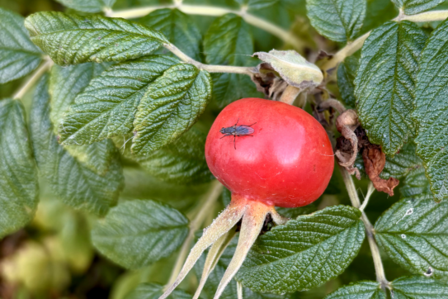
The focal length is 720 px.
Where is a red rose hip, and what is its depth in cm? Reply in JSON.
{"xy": [269, 153], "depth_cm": 14.4}
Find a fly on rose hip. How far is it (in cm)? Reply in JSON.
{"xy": [238, 131], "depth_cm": 14.5}
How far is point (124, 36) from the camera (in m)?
0.150
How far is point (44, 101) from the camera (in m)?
0.182
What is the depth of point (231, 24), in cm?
18.8
